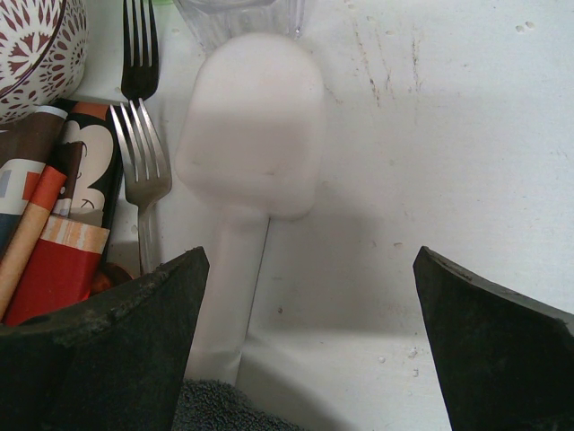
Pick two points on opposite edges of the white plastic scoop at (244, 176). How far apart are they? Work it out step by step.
Real size ~ 16.3 cm
Edges: (211, 378), (269, 34)
Size in the image = sqrt((269 - 211)**2 + (378 - 34)**2) = 349 px
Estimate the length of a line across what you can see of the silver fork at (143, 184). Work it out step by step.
Real size ~ 2.5 cm
Edges: (126, 188), (171, 180)
Size in the image = sqrt((171 - 126)**2 + (188 - 180)**2) = 46 px
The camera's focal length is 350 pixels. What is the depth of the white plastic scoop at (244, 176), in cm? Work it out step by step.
Depth = focal length * real size / size in the image = 350 * 16.3 / 349 = 16.3 cm
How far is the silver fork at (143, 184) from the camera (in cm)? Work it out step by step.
Depth = focal length * real size / size in the image = 350 * 2.5 / 46 = 19.0 cm
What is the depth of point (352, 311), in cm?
17.1
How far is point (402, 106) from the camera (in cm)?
19.4
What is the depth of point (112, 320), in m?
0.075
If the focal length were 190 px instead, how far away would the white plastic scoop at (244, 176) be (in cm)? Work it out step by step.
Depth = focal length * real size / size in the image = 190 * 16.3 / 349 = 8.9 cm
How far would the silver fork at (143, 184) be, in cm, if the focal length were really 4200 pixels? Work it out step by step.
Depth = focal length * real size / size in the image = 4200 * 2.5 / 46 = 228.3 cm
